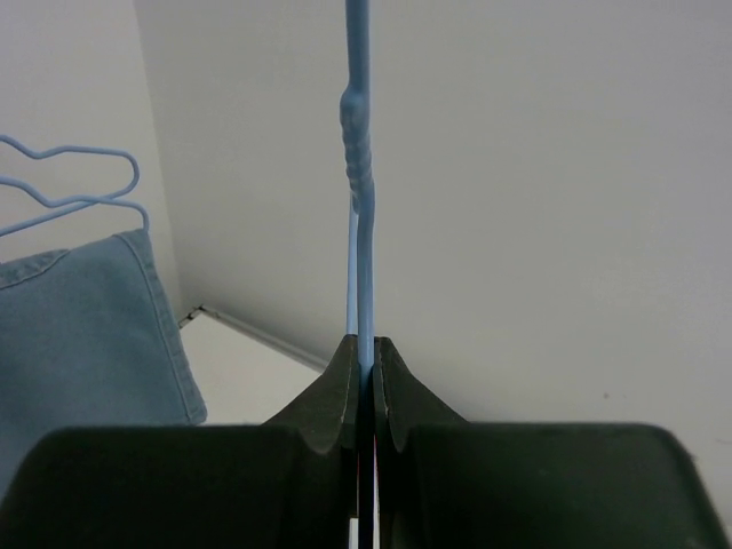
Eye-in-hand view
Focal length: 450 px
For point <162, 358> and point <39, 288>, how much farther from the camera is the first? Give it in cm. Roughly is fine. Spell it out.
seven centimetres
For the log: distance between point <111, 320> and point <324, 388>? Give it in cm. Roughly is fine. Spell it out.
twenty-nine centimetres
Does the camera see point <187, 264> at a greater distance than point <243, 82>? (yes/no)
yes
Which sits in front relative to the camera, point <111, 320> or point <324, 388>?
point <324, 388>
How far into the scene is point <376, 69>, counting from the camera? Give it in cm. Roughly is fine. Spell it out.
fifty-three centimetres
